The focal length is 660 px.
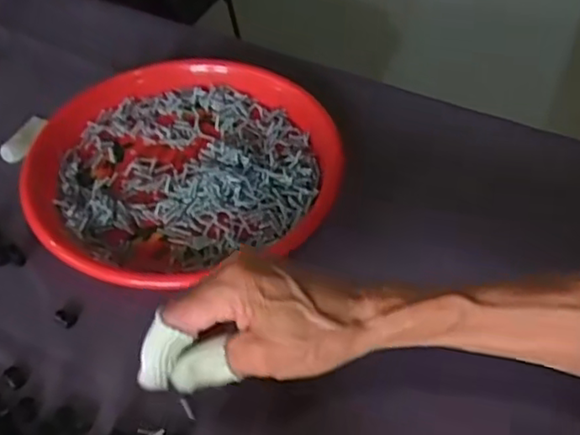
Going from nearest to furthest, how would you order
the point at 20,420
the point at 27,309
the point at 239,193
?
the point at 20,420
the point at 27,309
the point at 239,193

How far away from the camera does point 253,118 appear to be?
56.7cm

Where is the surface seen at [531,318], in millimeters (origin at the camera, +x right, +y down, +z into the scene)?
(125, 52, 340)

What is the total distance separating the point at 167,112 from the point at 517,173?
0.307m

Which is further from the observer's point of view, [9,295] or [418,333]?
[9,295]

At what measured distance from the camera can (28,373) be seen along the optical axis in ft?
1.374

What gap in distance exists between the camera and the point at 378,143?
2.046ft

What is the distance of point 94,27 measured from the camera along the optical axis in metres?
0.647

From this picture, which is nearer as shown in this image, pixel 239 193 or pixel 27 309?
pixel 27 309

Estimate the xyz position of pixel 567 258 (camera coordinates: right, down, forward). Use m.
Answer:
(0.250, 0.037, 0.591)

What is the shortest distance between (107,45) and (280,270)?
0.401 m

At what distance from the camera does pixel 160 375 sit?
1.125ft

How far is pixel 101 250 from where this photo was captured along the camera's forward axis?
47.0 cm

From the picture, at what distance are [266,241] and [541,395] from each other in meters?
0.208

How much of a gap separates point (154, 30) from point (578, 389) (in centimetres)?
49.4

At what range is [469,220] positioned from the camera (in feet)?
1.964

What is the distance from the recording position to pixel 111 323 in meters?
0.436

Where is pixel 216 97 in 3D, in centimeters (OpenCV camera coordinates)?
(-6.5, -10.6, 58.2)

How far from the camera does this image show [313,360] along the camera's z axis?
1.063 feet

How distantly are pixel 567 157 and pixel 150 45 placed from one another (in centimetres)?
39.5

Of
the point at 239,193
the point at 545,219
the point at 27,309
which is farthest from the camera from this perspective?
the point at 545,219

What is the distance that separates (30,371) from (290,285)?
201 mm

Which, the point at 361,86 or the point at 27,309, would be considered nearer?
the point at 27,309
